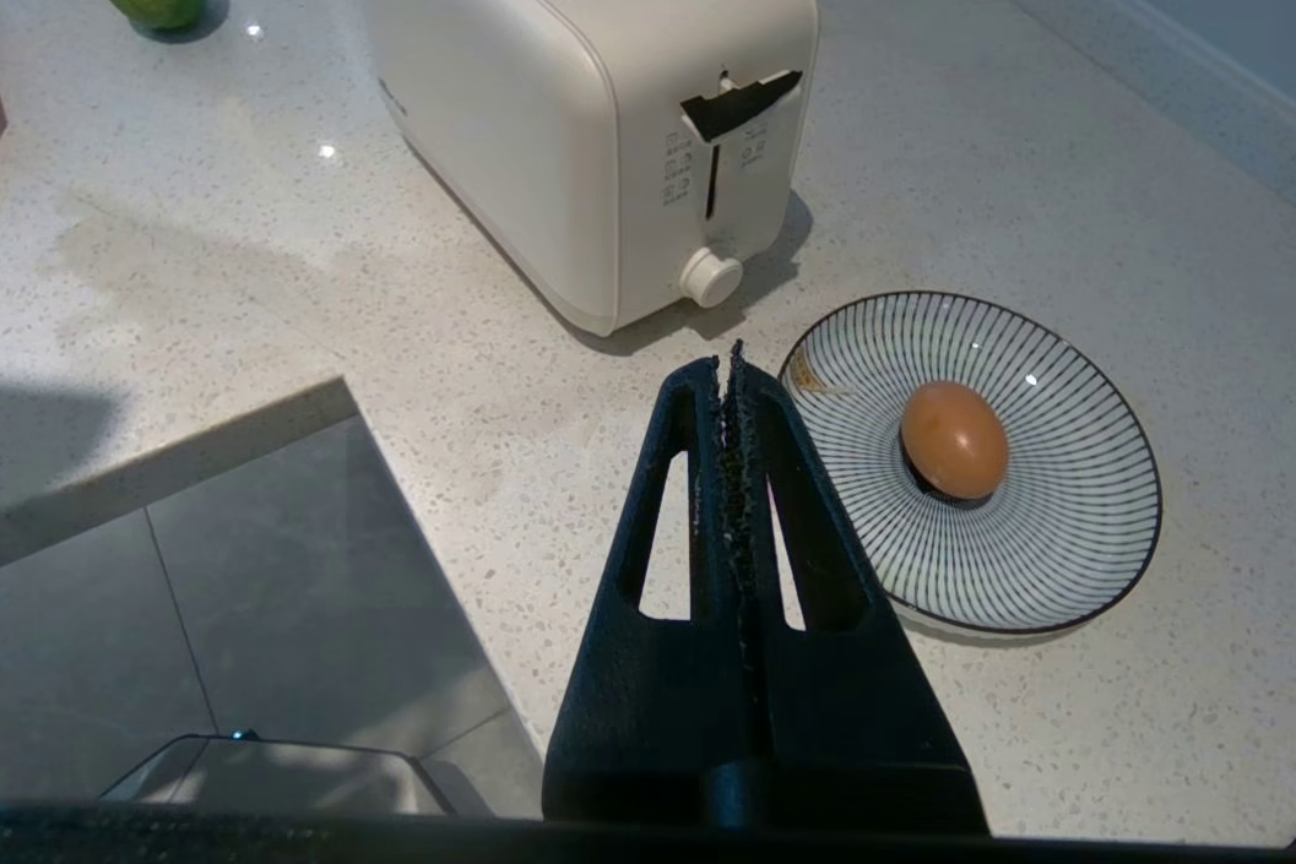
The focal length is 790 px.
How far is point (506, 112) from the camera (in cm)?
33.3
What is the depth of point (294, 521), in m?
1.252
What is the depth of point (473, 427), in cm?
38.6
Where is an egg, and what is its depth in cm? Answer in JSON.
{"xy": [953, 439], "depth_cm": 35.9}
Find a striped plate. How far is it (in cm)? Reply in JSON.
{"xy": [1058, 557], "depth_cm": 36.3}
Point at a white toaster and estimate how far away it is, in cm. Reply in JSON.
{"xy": [591, 130], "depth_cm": 29.4}
